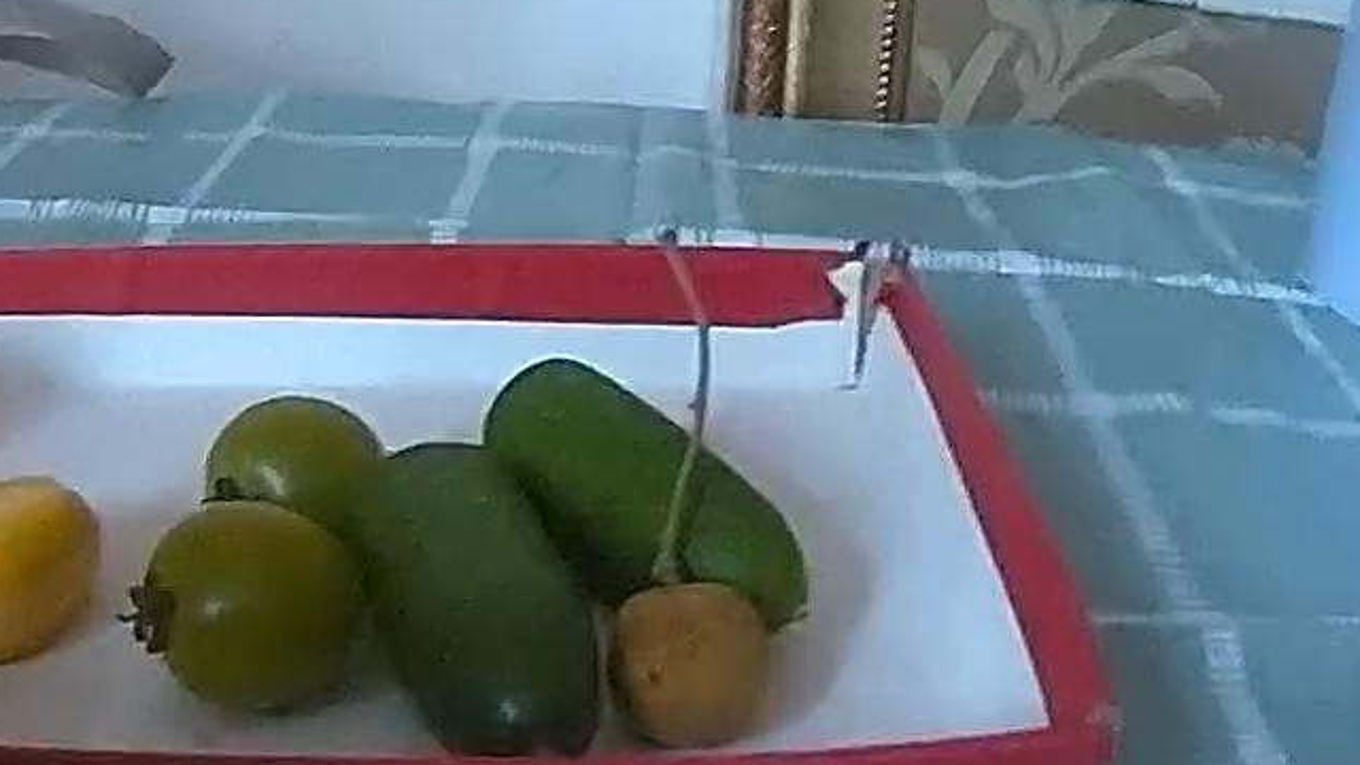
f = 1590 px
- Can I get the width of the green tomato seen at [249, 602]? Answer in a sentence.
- For the green tomato seen at [249, 602], the width is 3.6 centimeters.
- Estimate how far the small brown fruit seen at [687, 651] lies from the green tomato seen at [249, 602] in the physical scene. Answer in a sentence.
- The green tomato seen at [249, 602] and the small brown fruit seen at [687, 651] are 7.0 centimeters apart.
